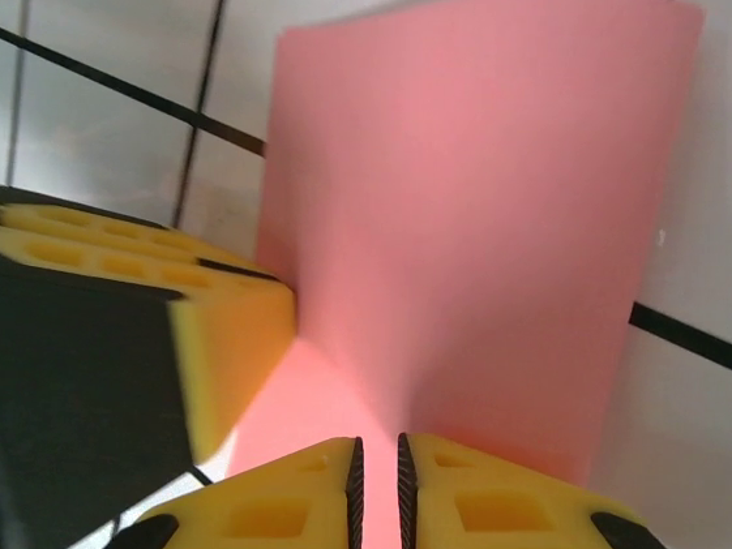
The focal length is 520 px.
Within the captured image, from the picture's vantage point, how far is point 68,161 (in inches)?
7.00

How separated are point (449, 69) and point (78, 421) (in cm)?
9.2

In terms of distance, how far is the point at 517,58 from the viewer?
9.2cm

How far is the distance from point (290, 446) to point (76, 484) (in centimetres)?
5.6

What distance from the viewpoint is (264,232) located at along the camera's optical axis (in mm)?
132

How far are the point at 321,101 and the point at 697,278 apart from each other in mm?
84

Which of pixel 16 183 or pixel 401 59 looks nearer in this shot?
pixel 401 59

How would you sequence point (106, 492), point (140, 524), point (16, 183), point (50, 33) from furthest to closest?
point (16, 183)
point (50, 33)
point (106, 492)
point (140, 524)

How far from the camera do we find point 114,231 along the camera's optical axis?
0.12m

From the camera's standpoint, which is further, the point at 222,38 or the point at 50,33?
the point at 50,33

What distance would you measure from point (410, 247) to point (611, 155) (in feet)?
0.14

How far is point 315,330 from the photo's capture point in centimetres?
12.6

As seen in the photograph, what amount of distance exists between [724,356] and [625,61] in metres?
0.05

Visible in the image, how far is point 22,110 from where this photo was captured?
0.19m

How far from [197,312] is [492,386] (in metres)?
0.06

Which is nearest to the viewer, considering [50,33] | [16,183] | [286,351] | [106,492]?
[106,492]

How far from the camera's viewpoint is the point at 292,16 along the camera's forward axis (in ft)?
0.39

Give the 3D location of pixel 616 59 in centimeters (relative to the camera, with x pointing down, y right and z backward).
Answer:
(-3.5, 4.1, -8.4)

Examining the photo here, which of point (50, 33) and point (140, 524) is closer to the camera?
point (140, 524)

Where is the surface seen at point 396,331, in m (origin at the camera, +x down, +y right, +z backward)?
(0.012, 0.007, -0.112)

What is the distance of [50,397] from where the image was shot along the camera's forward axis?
0.271 ft

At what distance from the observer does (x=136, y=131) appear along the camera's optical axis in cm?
15.6

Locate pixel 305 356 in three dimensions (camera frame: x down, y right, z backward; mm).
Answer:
(20, -15, -129)
